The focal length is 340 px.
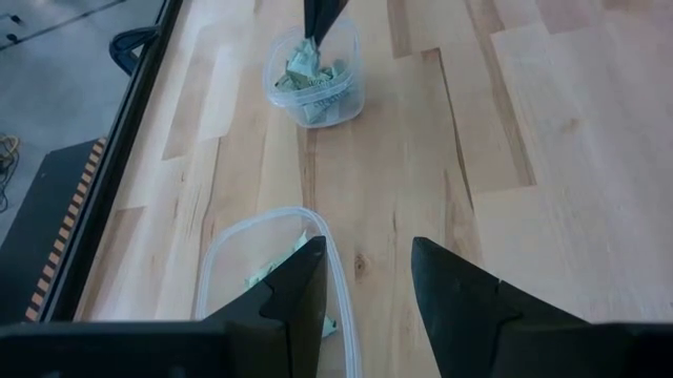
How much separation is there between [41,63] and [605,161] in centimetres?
363.4

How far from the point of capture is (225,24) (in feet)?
1.490

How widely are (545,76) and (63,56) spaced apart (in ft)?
11.128

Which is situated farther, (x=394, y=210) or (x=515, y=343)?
(x=394, y=210)

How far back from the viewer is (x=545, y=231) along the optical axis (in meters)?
0.216

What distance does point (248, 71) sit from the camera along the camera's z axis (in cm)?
39.1

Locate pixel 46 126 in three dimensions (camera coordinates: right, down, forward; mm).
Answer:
(-1903, -427, 2189)

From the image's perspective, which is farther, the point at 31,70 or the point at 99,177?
the point at 31,70

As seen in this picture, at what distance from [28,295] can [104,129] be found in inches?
36.65

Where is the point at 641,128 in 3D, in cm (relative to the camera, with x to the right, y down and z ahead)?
(20.1, -4.2, 22.4)

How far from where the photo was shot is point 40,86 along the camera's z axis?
247.5 cm

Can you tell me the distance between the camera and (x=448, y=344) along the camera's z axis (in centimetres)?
7.9

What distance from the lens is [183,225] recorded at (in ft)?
1.047

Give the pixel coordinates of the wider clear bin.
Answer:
(237, 275)

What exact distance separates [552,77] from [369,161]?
0.512 ft

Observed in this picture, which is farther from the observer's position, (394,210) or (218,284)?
(218,284)

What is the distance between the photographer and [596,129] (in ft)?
0.766

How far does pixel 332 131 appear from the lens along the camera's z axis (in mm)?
311
